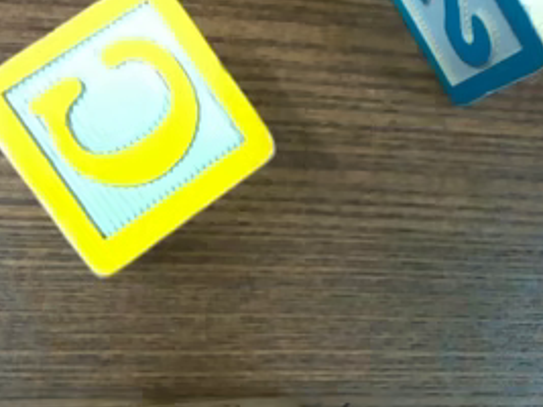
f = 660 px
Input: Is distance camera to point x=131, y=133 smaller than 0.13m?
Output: yep
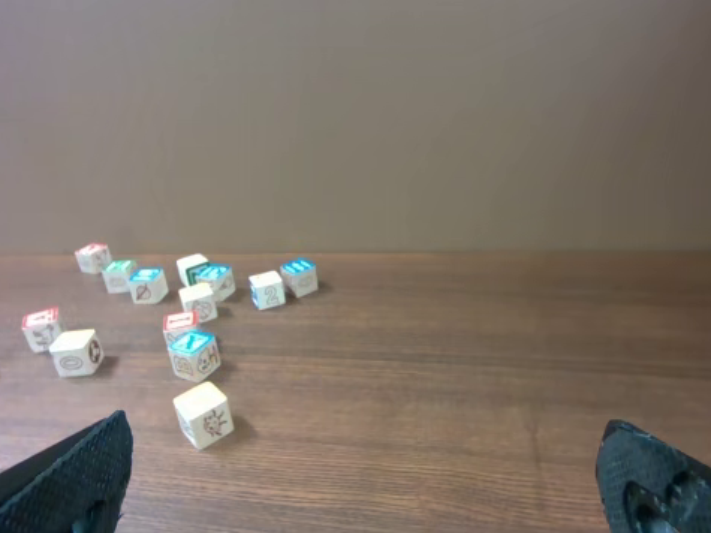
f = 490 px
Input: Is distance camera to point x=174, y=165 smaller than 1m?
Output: yep
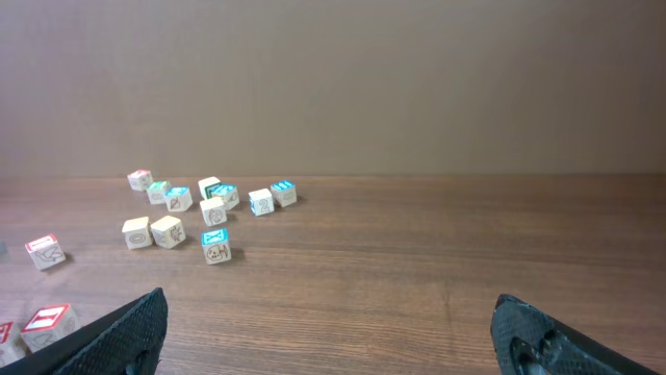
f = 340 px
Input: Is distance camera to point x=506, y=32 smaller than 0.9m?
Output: yep
